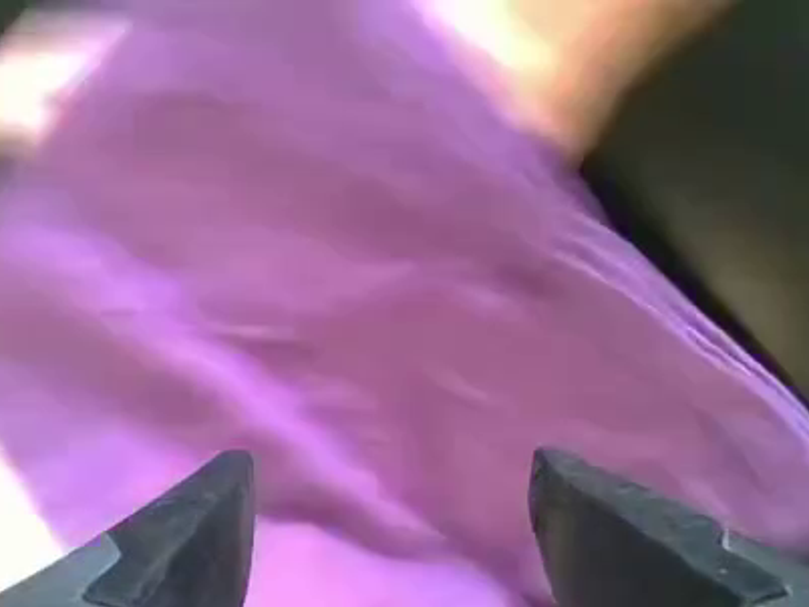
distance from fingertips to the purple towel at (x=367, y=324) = 84 mm
